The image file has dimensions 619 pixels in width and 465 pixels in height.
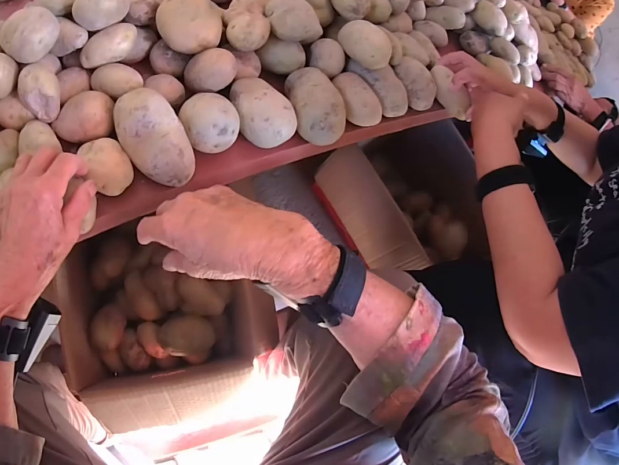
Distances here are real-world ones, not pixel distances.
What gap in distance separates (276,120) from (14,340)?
12.26 inches

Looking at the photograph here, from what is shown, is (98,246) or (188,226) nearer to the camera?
(188,226)

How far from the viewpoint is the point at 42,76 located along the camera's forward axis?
254 mm

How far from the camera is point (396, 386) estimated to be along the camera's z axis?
25.4 centimetres

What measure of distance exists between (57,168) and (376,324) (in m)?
0.28

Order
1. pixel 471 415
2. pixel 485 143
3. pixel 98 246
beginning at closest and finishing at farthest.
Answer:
pixel 471 415 → pixel 485 143 → pixel 98 246

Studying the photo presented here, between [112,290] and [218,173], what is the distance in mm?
354

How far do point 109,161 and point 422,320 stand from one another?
30.8cm

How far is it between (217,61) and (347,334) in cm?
28.1

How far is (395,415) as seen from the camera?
0.841ft

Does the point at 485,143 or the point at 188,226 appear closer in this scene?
the point at 188,226

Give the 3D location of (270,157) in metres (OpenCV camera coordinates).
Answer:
(-0.042, -0.083, 0.389)

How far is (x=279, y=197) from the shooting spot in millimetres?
838

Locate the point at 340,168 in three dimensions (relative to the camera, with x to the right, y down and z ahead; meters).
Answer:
(0.059, -0.120, 0.667)

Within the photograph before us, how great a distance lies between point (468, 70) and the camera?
0.45 m

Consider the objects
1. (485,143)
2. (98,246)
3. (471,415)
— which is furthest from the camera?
(98,246)

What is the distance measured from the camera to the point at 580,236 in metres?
0.37

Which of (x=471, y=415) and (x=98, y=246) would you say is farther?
(x=98, y=246)

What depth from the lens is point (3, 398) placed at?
0.17 meters

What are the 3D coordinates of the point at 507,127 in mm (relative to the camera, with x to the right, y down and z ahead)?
(236, -124, 359)

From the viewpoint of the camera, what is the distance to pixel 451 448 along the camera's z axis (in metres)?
0.21

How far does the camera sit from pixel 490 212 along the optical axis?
13.84 inches

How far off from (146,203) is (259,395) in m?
0.48
